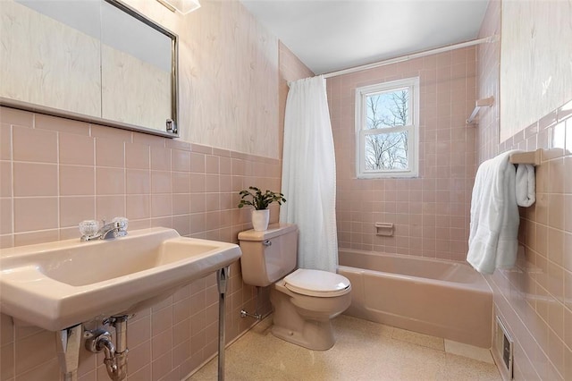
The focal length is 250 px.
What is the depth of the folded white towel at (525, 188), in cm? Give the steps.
Edges: (525, 164), (525, 207)
True size ≈ 17.6 cm
Apparent size = 207 - 164 = 43 px
Depth = focal length × true size / apparent size = 250 × 17.6 / 43 = 102.3 cm
